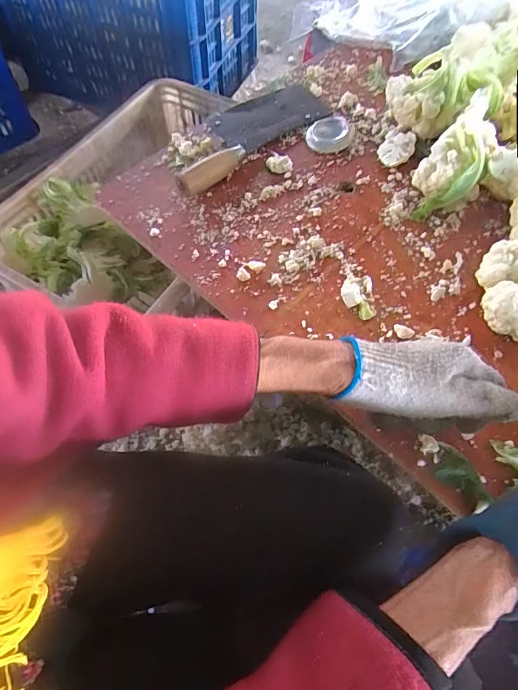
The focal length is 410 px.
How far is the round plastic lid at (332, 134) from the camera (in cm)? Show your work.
Opposite edges: (305, 134), (353, 134)
Actual size across the line of sight ≈ 6.5 cm
Size in the image = 353 - 305 = 48 px
Distance = focal length × actual size / size in the image = 410 × 6.5 / 48 = 55.5 cm
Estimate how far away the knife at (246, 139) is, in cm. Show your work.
Opposite edges: (177, 178), (313, 94)
Actual size across the line of sight ≈ 21.3 cm
Size in the image = √((313 - 177)² + (178 - 94)²) = 160 px
Distance = focal length × actual size / size in the image = 410 × 21.3 / 160 = 54.6 cm
